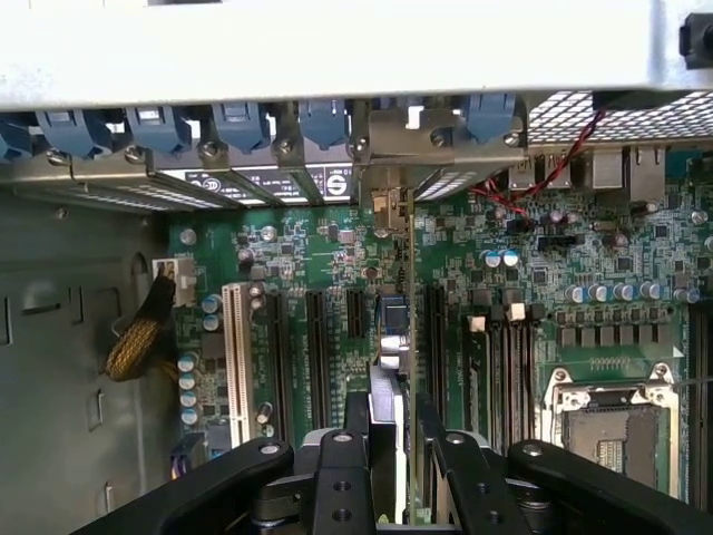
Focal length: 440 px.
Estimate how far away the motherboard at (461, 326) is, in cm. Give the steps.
Real span ≈ 27.4 cm
Edge pixels: (176, 326), (689, 326)
Apparent span = 689 - 176 = 513 px
Distance = focal length * real span / apparent span = 440 * 27.4 / 513 = 23.5 cm
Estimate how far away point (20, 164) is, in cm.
11.5
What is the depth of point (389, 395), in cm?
13.9
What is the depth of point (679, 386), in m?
0.233
